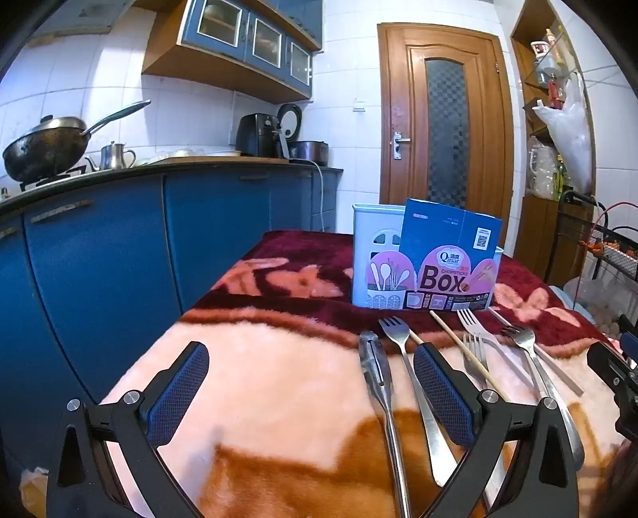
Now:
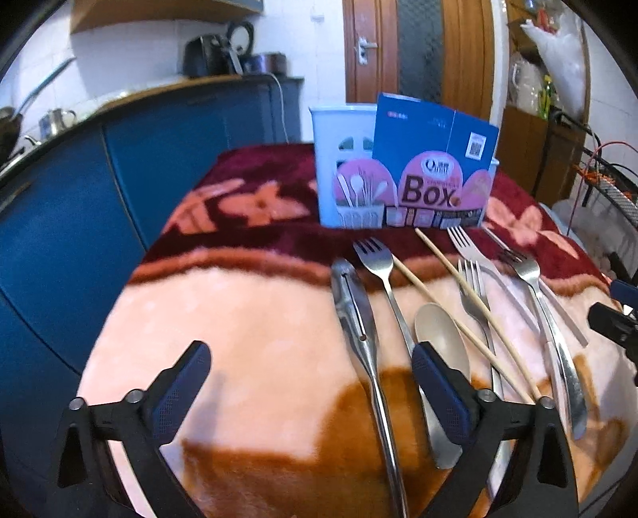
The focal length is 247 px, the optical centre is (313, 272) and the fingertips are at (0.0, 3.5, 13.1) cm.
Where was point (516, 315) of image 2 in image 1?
[513, 375]
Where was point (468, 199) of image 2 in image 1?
[476, 284]
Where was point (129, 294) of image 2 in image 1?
[180, 328]
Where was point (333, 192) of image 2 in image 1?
[365, 278]
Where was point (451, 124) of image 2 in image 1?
[462, 222]
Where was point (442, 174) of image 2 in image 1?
[453, 264]
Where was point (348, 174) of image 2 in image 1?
[379, 263]
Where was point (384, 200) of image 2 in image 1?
[406, 286]
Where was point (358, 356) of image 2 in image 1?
[376, 397]
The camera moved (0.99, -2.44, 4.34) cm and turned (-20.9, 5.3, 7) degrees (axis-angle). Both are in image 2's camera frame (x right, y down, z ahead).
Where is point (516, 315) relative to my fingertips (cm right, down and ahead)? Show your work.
Same point in image 1: (513, 375)
Lens distortion: too large to triangulate
Estimated depth ≈ 13.8 cm
Right of the camera ≈ 15.5 cm
Down from the camera ≈ 3.3 cm
From the fingertips = (right, down, depth) - fingertips = (15.5, 3.3, 13.8) - (0.0, 3.5, 13.1) = (15.5, -0.2, 0.7) cm
Between the fingers? no
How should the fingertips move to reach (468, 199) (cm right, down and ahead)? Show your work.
Same point in image 1: (476, 284)
Lens distortion: too large to triangulate
Estimated depth ≈ 19.6 cm
Right of the camera ≈ 15.0 cm
Down from the camera ≈ -7.1 cm
From the fingertips = (right, down, depth) - fingertips = (15.0, -7.1, 19.6) - (0.0, 3.5, 13.1) = (15.0, -10.6, 6.5) cm
Between the fingers? no
